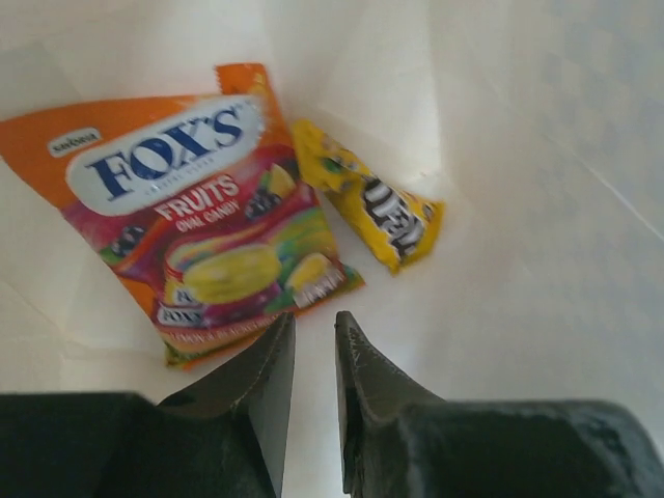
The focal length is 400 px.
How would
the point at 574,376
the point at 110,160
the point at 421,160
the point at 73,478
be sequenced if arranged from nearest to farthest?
the point at 73,478, the point at 110,160, the point at 574,376, the point at 421,160

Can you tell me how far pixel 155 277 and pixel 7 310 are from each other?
114 mm

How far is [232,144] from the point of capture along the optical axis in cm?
21.2

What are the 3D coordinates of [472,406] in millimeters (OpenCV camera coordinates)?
(11, 13, 33)

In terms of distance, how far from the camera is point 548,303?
25.0cm

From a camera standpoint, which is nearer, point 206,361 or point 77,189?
point 77,189

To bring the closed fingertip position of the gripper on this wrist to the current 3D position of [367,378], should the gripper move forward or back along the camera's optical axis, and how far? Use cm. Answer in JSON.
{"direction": "back", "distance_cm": 6.3}

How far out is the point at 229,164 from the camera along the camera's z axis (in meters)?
0.216

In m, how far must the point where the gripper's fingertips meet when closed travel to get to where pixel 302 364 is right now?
0.111

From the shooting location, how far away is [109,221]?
0.211 meters

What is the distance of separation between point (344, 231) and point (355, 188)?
0.151 feet

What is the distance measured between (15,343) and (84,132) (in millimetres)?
157

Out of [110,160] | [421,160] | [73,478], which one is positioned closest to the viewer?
[73,478]

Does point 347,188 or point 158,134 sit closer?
point 158,134

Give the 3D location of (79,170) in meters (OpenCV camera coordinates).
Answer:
(-0.123, -0.039, 0.191)

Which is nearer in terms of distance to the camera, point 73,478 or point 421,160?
point 73,478

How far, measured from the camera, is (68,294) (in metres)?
0.262

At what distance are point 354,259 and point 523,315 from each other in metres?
0.113

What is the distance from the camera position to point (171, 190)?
0.698 feet

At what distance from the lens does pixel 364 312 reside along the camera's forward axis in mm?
258

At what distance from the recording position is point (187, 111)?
0.204 meters

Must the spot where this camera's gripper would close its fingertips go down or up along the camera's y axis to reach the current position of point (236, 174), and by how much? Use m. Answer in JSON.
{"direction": "up", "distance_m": 0.067}

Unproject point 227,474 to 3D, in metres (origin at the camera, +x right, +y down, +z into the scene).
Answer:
(-0.017, 0.035, 0.064)

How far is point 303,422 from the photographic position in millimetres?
240

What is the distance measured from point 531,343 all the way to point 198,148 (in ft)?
0.738

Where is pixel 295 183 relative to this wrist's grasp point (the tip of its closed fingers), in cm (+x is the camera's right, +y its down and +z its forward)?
(-1.6, -6.5, 8.3)

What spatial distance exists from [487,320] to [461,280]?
0.097 feet
